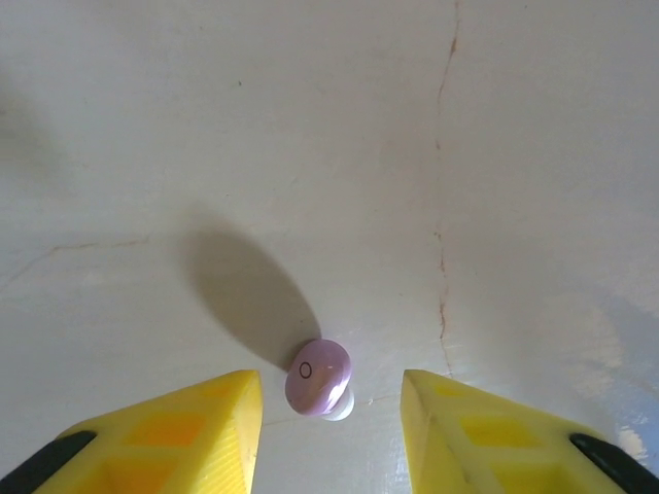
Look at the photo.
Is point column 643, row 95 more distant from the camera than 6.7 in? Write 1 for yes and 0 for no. 0
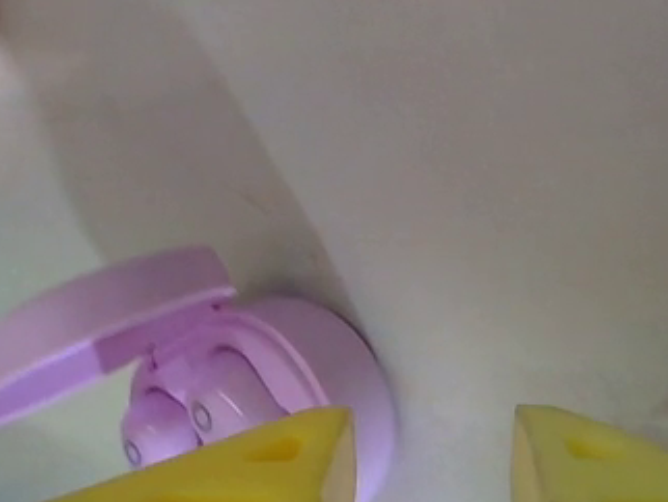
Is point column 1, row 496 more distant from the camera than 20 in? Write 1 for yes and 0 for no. 0
